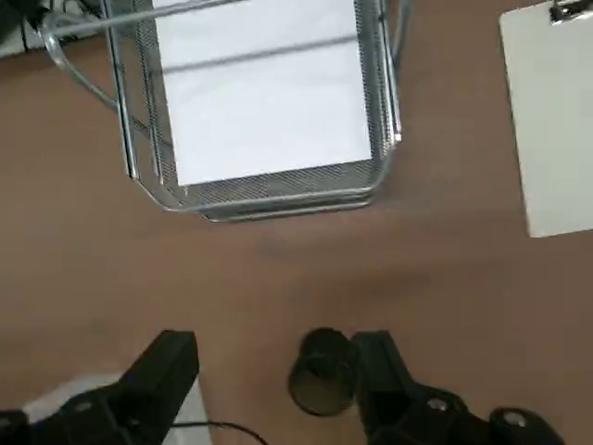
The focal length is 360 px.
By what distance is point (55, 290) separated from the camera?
0.609 meters

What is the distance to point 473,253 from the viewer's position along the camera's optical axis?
1.685ft

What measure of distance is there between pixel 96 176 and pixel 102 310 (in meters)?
0.224

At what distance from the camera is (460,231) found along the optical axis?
1.682 feet

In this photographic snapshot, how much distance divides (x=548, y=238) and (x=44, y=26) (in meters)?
0.618

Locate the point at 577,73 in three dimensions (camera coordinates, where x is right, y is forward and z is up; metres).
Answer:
(0.369, 0.472, 0.203)

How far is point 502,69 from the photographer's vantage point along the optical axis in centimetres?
48.4

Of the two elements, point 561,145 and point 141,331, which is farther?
point 141,331

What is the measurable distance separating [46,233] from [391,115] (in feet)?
1.937

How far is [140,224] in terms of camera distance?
57.7cm

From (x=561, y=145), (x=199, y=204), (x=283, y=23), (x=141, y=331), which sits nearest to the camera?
(x=283, y=23)

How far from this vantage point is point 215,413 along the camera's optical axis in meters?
0.594

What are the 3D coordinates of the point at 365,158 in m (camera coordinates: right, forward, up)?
(0.068, 0.366, 0.070)

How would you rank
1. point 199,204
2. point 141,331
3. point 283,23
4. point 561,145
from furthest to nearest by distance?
point 141,331 > point 561,145 > point 199,204 > point 283,23

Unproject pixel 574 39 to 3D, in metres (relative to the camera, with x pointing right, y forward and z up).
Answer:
(0.361, 0.468, 0.246)

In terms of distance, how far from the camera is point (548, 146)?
1.591 feet

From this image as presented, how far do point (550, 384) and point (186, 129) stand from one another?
0.607 metres

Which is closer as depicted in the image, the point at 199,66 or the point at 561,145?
the point at 199,66

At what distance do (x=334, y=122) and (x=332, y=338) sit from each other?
0.307 m

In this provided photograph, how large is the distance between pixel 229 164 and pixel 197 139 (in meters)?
0.045

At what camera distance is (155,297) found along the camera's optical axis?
1.923 feet

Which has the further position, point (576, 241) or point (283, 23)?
point (576, 241)

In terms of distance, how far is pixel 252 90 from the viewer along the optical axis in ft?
1.231
